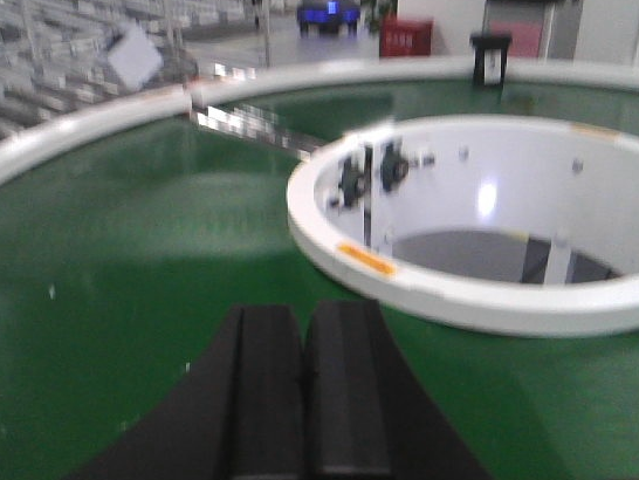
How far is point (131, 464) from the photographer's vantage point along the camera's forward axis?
75 mm

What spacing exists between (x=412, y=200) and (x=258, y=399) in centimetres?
103.4

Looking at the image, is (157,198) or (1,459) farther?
(157,198)

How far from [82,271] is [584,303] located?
55.6 cm

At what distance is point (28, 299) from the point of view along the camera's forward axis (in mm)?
643

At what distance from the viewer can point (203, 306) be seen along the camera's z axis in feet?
2.073

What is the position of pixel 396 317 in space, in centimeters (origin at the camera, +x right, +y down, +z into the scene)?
(8.0, 8.1, 61.0)

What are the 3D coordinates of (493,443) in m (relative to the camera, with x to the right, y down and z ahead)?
(0.138, 0.161, 0.477)

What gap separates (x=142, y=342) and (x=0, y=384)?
12.8 cm

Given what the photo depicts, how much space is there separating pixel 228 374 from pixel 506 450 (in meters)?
0.430

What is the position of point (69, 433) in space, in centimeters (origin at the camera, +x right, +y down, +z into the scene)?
(-20.6, 15.9, 48.1)

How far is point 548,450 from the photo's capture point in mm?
471

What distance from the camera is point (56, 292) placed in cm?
65.5

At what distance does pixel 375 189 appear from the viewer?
103.8 cm

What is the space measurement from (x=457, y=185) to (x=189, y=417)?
107.8 centimetres

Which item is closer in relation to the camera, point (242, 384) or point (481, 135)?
point (242, 384)

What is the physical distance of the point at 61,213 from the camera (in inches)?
32.63

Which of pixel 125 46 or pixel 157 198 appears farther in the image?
pixel 125 46

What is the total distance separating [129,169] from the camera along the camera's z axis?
983mm

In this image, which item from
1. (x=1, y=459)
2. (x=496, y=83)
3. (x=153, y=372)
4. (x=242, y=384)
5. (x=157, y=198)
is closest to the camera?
(x=242, y=384)

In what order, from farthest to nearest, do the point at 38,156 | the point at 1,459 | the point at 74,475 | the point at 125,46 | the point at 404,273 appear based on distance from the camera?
the point at 125,46, the point at 38,156, the point at 404,273, the point at 1,459, the point at 74,475

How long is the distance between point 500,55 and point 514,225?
50.9cm

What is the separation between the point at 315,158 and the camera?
91.1cm
